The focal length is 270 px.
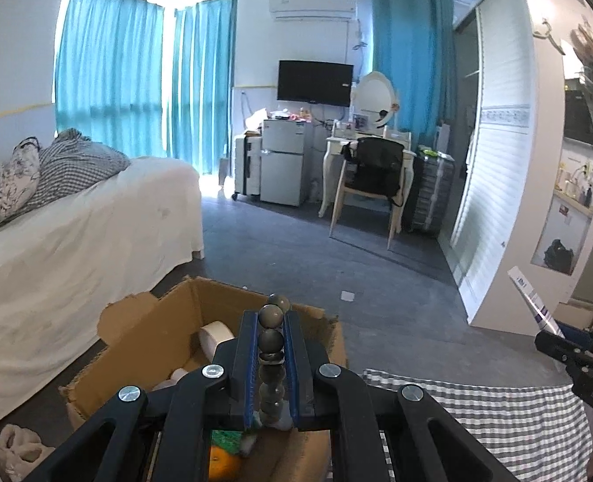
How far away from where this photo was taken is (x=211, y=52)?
98.45 inches

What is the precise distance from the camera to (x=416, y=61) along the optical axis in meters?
1.959

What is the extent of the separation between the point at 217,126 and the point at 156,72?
43.59 inches

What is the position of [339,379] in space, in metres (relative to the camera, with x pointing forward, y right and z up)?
(0.071, 0.013, -0.040)

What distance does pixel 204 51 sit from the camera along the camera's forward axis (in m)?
2.521

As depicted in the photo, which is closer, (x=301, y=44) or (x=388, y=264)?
(x=388, y=264)

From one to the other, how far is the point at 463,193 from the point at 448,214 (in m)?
0.272

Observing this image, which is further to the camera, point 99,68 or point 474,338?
point 99,68

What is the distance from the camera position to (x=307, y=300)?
4.456 ft

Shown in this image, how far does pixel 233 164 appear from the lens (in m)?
2.524

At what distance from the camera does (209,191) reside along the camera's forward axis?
2.901m

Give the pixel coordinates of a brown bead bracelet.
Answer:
[271, 341]

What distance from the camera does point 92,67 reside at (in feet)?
5.455

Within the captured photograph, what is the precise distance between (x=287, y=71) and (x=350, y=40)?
0.711 metres

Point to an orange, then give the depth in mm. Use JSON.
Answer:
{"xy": [224, 467], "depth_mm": 228}

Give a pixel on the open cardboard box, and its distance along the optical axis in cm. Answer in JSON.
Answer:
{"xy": [138, 337], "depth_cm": 29.6}

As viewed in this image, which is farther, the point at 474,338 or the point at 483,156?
the point at 483,156

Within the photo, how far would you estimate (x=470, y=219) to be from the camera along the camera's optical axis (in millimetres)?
1581

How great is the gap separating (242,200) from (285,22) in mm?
1983

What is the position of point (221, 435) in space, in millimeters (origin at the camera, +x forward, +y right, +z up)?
(259, -85, -235)
